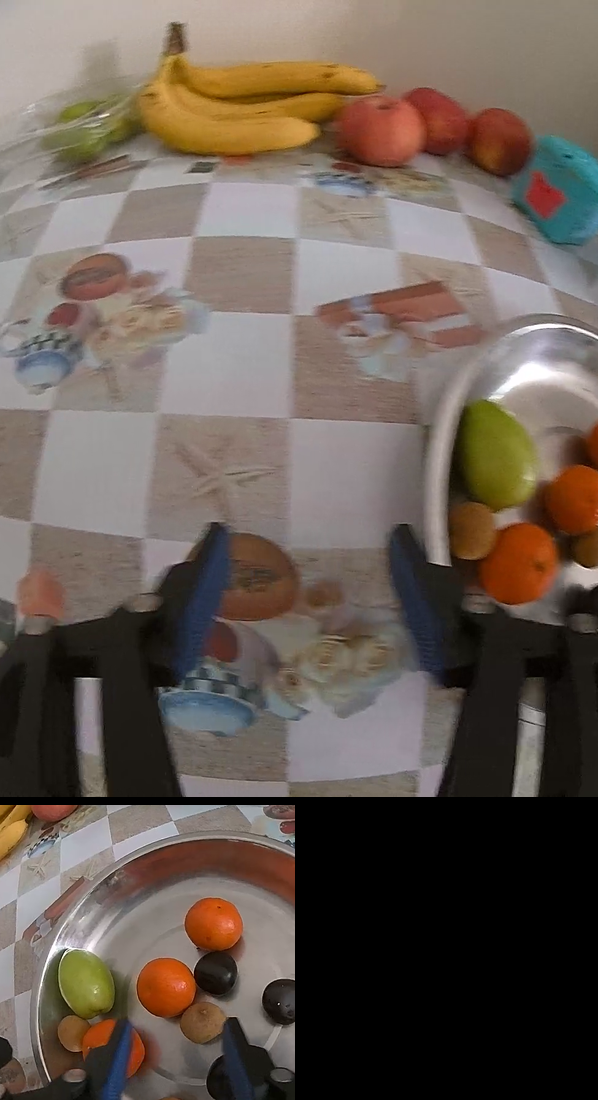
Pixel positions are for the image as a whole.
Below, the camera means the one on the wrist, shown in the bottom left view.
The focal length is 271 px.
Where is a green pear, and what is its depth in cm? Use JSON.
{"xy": [85, 983], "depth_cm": 16.8}
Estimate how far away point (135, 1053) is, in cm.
15.5
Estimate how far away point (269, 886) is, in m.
0.183
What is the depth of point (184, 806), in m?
0.253
